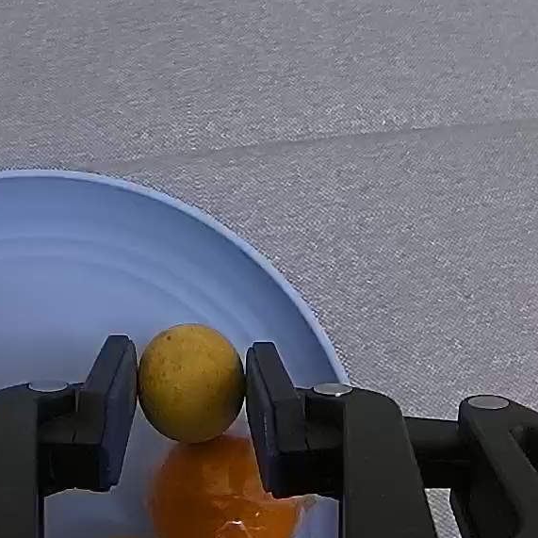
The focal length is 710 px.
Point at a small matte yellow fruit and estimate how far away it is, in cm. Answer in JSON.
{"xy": [190, 386], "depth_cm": 13.2}
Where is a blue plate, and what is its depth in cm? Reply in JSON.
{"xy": [8, 272], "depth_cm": 22.4}
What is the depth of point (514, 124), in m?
0.251
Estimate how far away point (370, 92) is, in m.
0.263
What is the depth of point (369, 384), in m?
0.203
